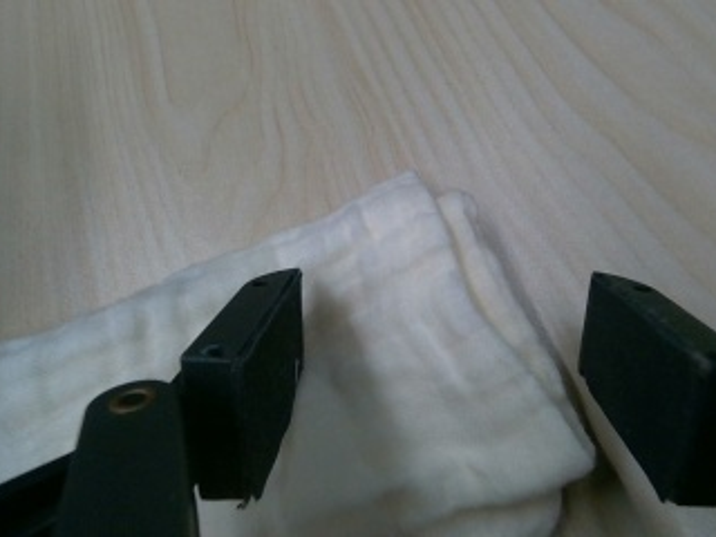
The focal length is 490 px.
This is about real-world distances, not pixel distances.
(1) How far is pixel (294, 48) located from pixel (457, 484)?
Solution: 14.0cm
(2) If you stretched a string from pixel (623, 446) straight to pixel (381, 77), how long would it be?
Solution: 12.0cm
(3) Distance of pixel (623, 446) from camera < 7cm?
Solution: No
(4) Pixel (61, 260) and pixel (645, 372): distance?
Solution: 14.3cm
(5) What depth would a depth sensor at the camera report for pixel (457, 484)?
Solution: 8.0cm
